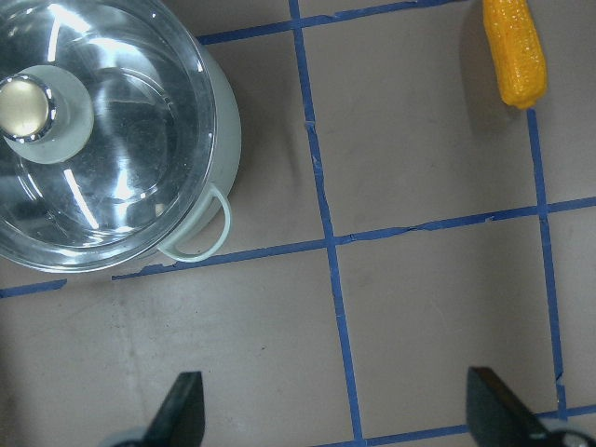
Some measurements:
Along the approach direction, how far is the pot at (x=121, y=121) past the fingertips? 0.26 metres
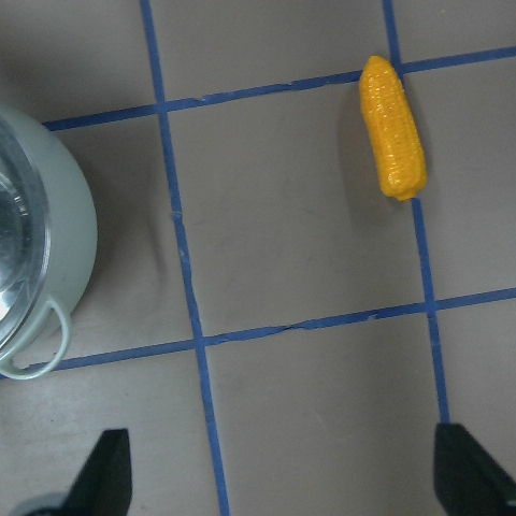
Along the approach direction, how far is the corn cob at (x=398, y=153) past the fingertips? 0.30 metres
